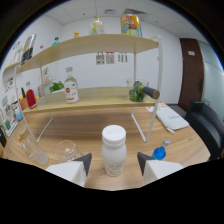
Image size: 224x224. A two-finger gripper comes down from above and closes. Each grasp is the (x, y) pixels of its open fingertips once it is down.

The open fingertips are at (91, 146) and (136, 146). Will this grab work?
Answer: Yes

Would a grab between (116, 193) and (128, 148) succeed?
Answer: No

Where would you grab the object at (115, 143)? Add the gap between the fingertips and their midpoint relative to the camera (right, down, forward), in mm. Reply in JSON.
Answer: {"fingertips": [[96, 146], [130, 145]], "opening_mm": 59, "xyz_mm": [3, 58, 142]}

